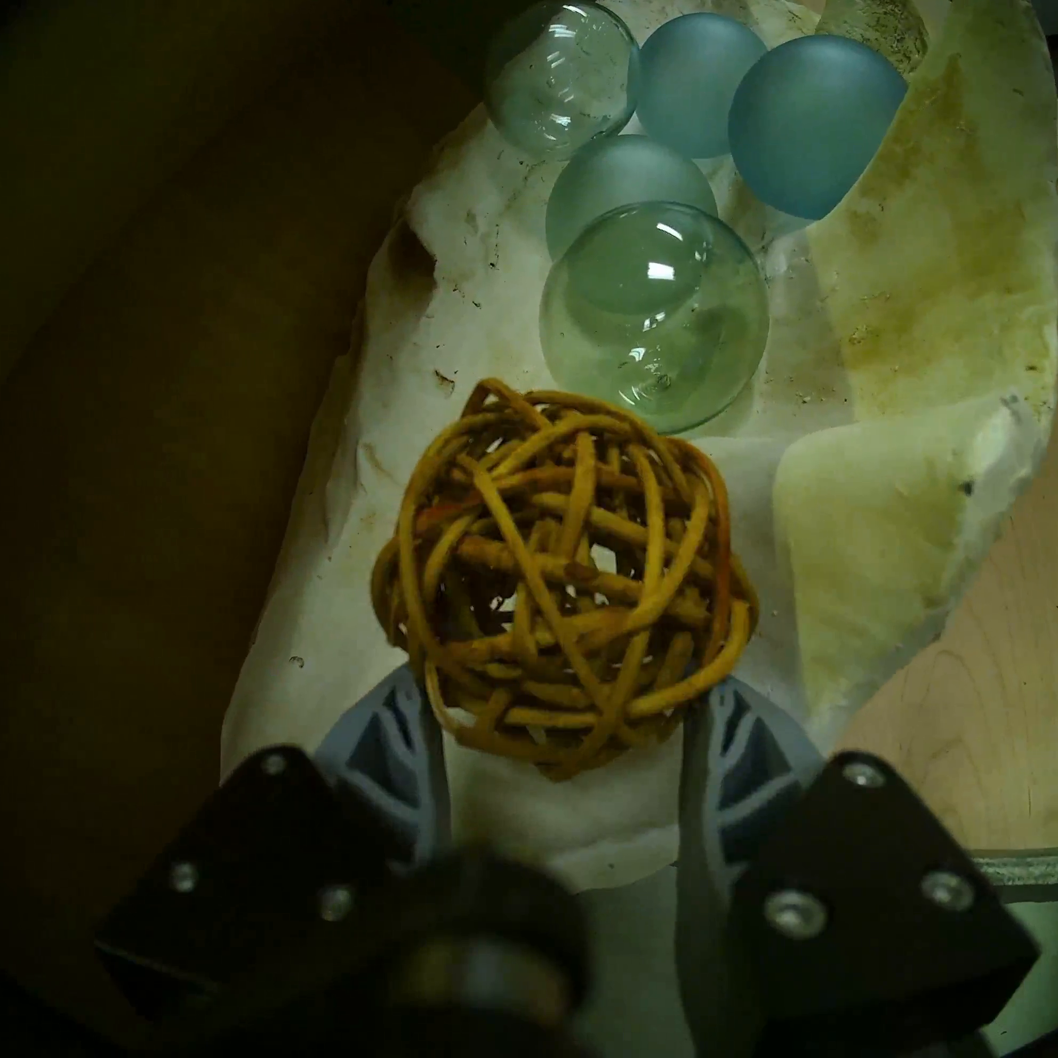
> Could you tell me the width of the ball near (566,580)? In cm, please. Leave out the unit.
7.1
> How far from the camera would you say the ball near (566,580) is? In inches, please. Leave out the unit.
3.5
